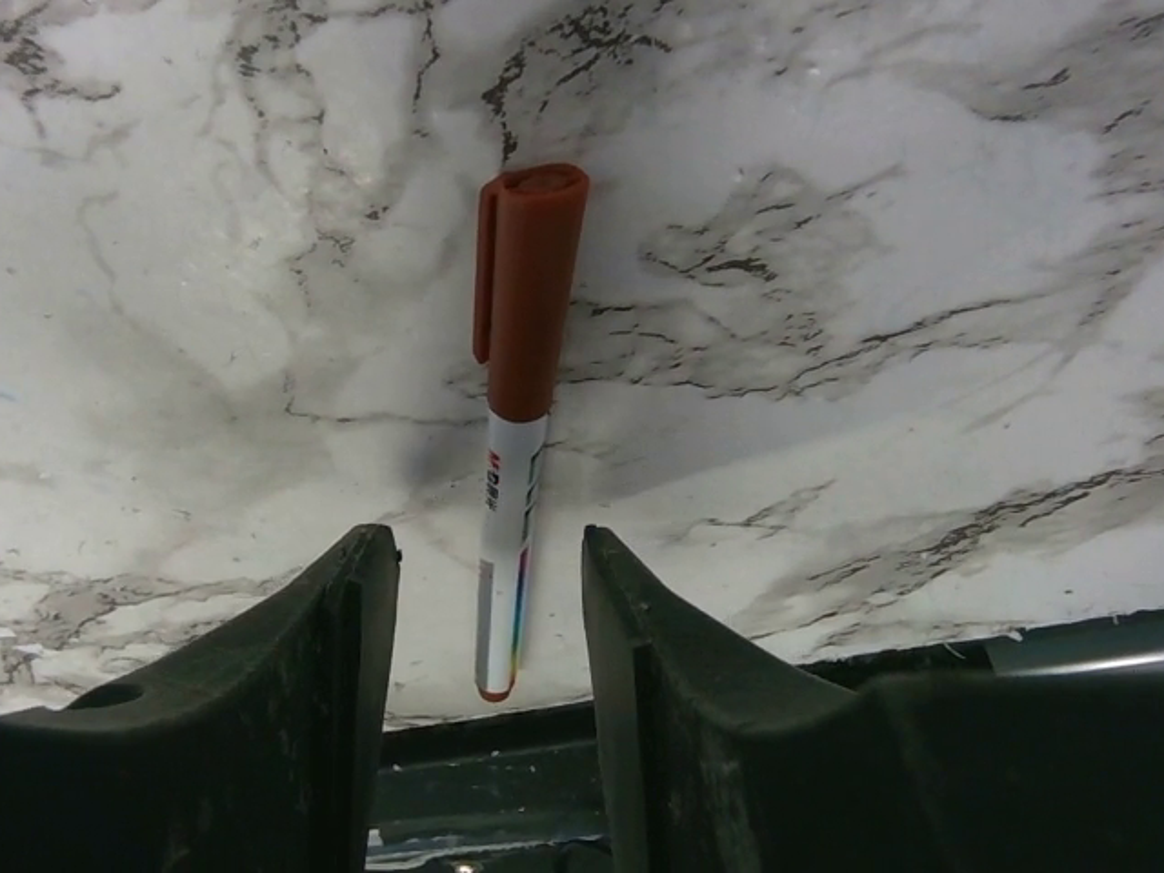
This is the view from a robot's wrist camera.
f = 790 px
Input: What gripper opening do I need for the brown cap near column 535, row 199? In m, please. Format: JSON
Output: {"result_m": 0.015}
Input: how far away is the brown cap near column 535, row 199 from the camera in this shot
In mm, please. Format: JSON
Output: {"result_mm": 103}
